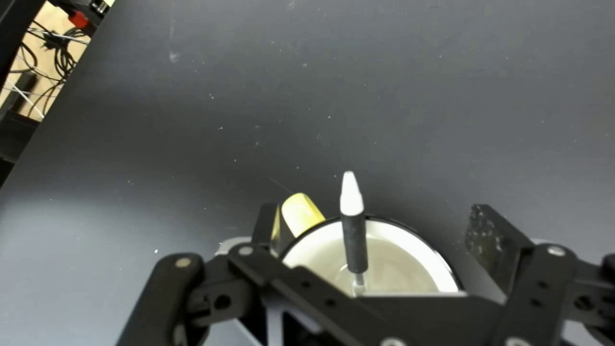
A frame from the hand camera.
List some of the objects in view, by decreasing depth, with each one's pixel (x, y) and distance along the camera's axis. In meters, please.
white mug: [400, 262]; 0.162 m
black and white marker: [351, 206]; 0.150 m

